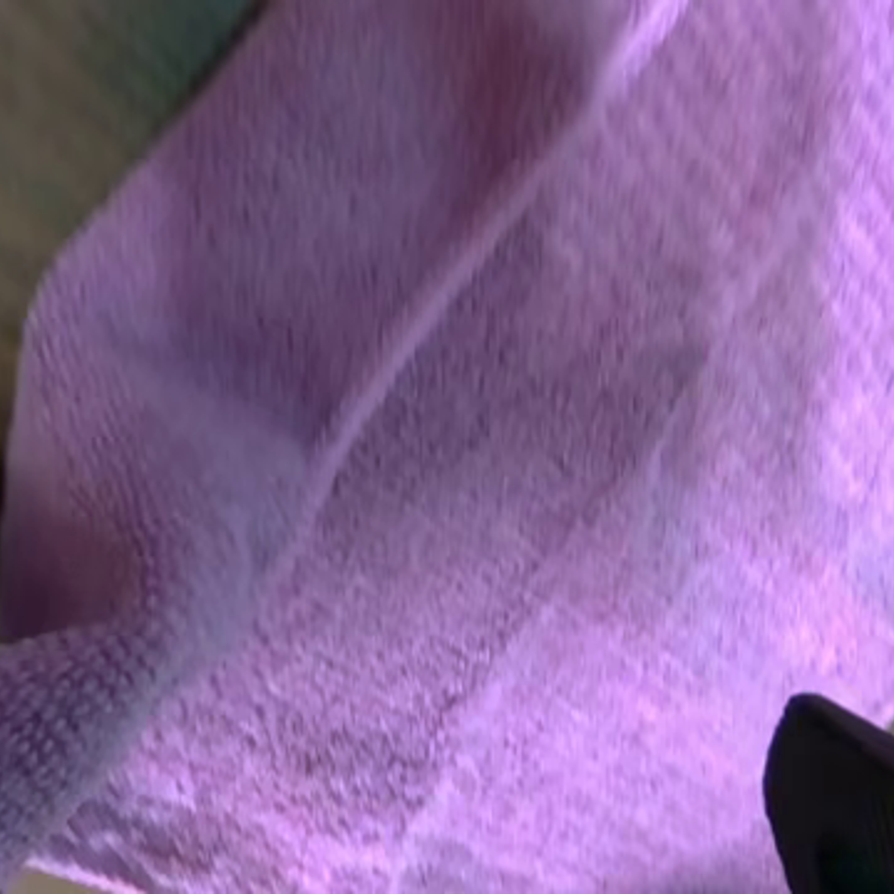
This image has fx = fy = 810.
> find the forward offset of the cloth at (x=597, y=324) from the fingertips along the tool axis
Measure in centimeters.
7.3 centimeters
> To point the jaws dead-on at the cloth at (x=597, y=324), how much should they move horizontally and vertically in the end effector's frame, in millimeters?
Right: 39 millimeters, up: 27 millimeters
